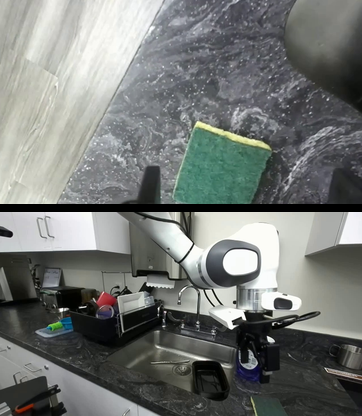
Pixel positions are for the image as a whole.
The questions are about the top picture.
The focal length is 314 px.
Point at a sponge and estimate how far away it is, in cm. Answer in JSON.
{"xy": [221, 172], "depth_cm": 28.4}
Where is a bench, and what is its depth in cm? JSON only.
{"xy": [211, 70], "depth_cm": 26.4}
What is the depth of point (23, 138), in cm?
141.9
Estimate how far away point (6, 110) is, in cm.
137.4
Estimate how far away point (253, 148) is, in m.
0.268
